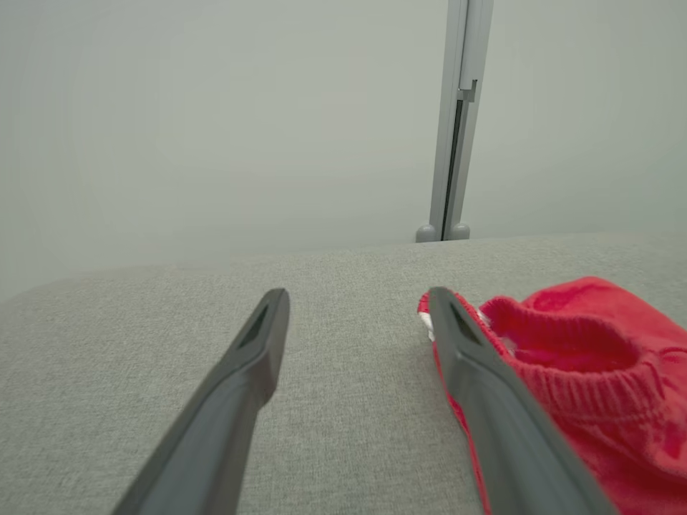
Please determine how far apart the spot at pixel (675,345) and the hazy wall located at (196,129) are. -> It comes to 67.7 cm.
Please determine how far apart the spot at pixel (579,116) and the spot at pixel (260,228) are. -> It comes to 64.4 cm.
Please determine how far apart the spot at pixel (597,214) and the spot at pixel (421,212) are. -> It comes to 39.9 cm.
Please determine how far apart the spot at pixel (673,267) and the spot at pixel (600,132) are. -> It comes to 44.9 cm.
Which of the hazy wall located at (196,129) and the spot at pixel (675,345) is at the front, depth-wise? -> The spot at pixel (675,345) is nearer the lens.
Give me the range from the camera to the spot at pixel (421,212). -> It's about 71.5 cm away.
